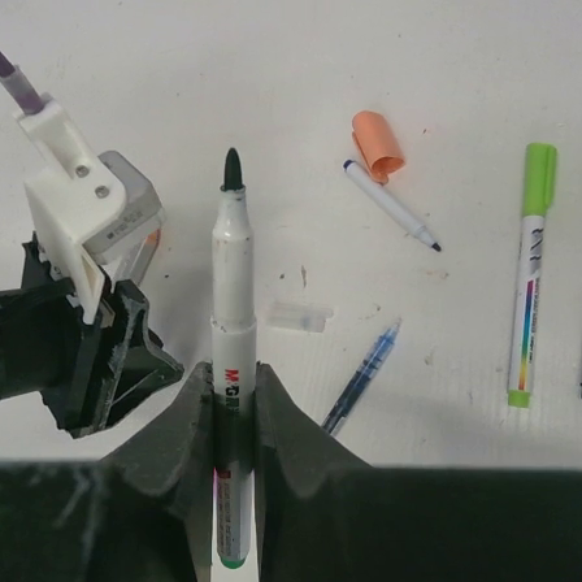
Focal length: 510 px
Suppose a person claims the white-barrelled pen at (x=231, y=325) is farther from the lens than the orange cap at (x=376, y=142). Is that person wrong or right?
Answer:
wrong
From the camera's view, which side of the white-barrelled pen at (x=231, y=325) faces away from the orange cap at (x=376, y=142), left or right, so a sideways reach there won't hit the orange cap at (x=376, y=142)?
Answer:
left
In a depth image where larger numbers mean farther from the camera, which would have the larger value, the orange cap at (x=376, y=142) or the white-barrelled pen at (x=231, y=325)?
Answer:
the orange cap
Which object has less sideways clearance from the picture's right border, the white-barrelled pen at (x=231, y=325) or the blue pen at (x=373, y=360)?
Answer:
the blue pen
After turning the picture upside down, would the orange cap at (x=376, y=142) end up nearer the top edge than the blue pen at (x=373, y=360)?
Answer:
no
